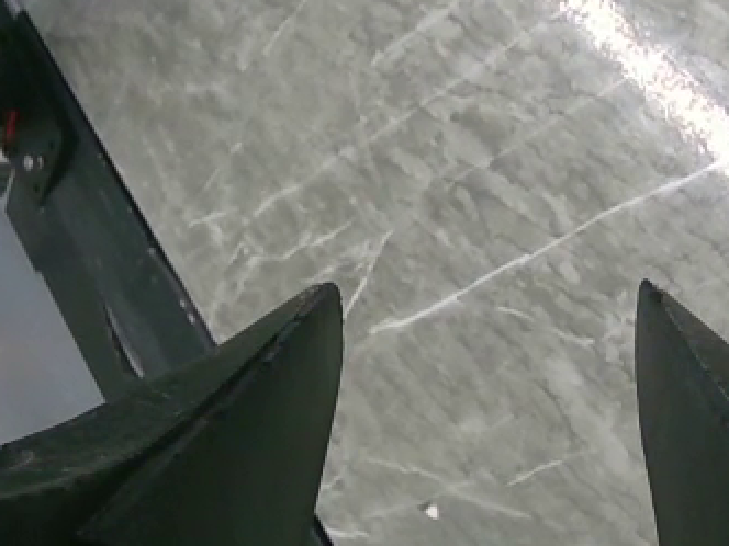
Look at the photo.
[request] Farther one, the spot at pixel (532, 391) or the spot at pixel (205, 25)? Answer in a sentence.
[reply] The spot at pixel (205, 25) is the more distant one.
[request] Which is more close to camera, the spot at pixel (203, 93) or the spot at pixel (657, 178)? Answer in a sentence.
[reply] The spot at pixel (657, 178) is nearer.
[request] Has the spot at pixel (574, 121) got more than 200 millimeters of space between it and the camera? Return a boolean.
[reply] True
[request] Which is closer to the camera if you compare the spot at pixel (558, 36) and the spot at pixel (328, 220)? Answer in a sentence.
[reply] That would be the spot at pixel (558, 36).
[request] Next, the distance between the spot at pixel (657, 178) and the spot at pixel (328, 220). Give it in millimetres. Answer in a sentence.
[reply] I'd say 174 millimeters.
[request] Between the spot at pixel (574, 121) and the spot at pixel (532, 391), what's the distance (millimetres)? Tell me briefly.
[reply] Estimated: 105 millimeters.
